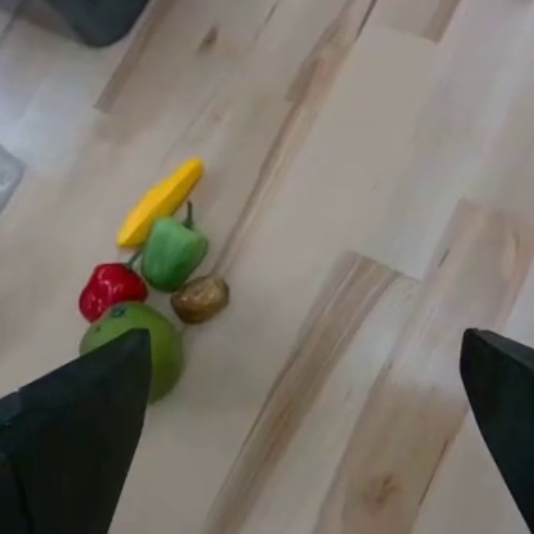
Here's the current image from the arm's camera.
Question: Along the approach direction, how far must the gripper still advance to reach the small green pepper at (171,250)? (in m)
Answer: around 0.138 m

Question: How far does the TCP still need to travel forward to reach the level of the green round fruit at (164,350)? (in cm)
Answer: around 10.4 cm

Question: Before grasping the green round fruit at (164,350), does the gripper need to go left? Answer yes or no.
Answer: yes

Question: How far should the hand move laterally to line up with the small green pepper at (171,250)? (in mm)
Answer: left 57 mm

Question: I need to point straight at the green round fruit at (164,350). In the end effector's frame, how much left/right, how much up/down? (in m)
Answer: left 0.056 m and down 0.061 m

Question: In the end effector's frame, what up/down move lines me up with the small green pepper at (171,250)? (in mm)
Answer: down 24 mm

